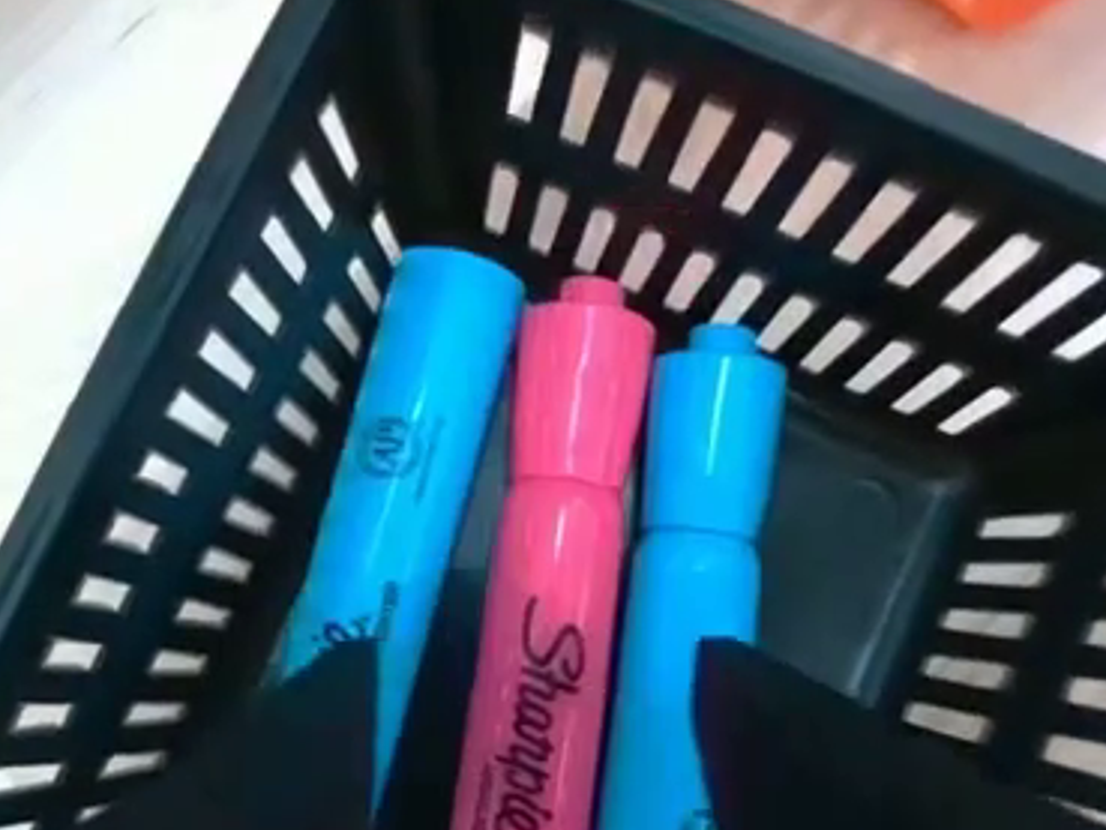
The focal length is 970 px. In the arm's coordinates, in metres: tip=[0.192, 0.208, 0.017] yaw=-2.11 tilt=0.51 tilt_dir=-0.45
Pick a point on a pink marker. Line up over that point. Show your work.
Pink marker: at (541, 690)
Spot straight below the gripper: (544, 687)
Error right in the image ≈ -0.001 m
Error up in the image ≈ -0.001 m
Image right, in the arm's axes = (cos(yaw), sin(yaw)) = (cos(-2.11), sin(-2.11)) = (-0.513, -0.858)
Image up, in the arm's axes = (-sin(yaw), cos(yaw)) = (0.858, -0.513)
Move = error right * image right + error up * image up = -0.001 * (-0.513, -0.858) + (-0.001) * (0.858, -0.513) = (0.000, 0.001) m
New position = tip + move = (0.192, 0.208) + (0.000, 0.001) = (0.192, 0.209) m
Distance to move = sqrt(0.000^2 + 0.001^2) = 0.001 m
Already lined up (within 0.02 m)? 0.001 < 0.02, so yes
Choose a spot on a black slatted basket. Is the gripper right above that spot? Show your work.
Black slatted basket: at (184, 480)
Spot straight below the gripper: (544, 687)
Error right in the image ≈ -0.040 m
Error up in the image ≈ 0.023 m
Image right, in the arm's axes = (cos(yaw), sin(yaw)) = (cos(-2.11), sin(-2.11)) = (-0.513, -0.858)
Image up, in the arm's axes = (-sin(yaw), cos(yaw)) = (0.858, -0.513)
Move = error right * image right + error up * image up = -0.040 * (-0.513, -0.858) + 0.023 * (0.858, -0.513) = (0.040, 0.023) m
New position = tip + move = (0.192, 0.208) + (0.040, 0.023) = (0.232, 0.231) m
Distance to move = sqrt(0.040^2 + 0.023^2) = 0.046 m
Lined up (within 0.02 m)? 0.046 >= 0.02, so no
